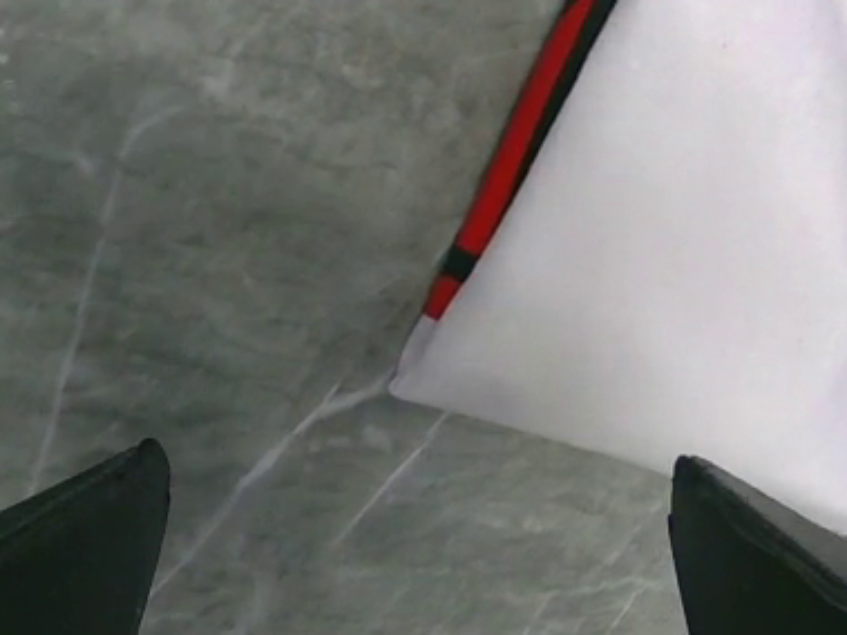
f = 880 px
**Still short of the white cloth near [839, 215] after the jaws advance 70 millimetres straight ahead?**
Yes.

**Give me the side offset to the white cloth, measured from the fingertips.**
Right: 103 millimetres.

